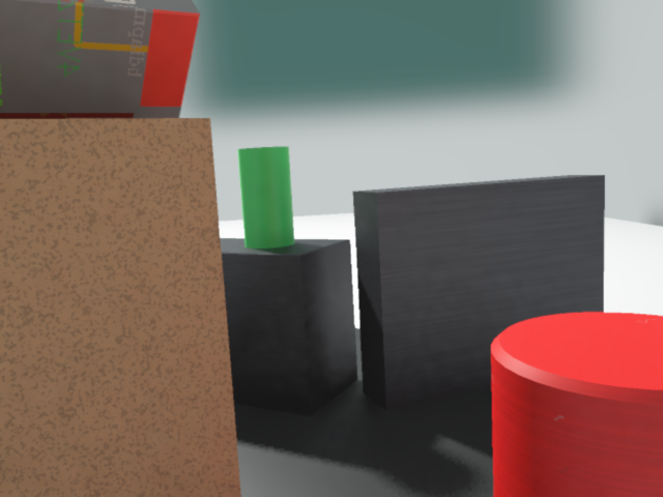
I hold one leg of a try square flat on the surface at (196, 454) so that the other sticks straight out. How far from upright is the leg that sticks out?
Roughly 90°

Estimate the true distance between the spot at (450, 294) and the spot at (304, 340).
Roughly 6.7 centimetres

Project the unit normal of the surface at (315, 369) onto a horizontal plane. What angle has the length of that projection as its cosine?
Roughly 0°

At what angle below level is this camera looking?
Roughly 8°

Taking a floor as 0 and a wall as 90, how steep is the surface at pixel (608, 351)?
Roughly 0°

